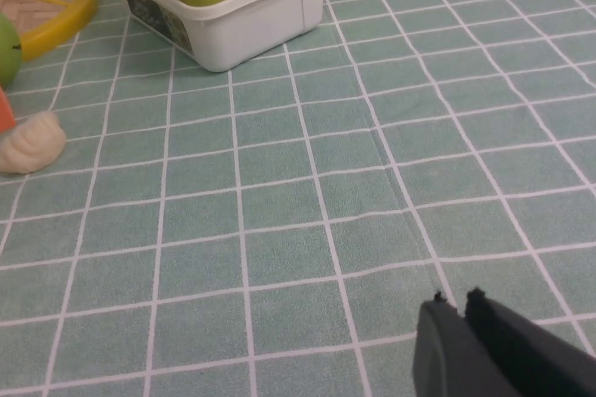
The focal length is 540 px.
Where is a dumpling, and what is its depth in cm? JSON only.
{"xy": [31, 148], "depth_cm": 37.3}
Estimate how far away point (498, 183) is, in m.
0.306
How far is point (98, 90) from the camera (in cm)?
45.0
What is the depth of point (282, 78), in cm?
42.1
